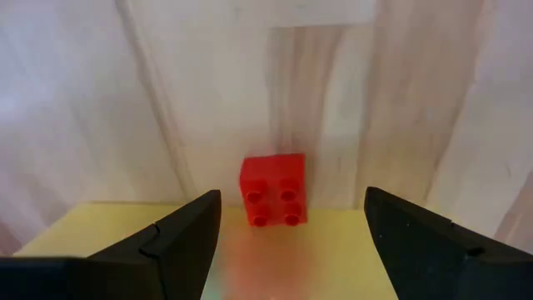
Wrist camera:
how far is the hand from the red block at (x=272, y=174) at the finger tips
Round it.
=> 2 cm
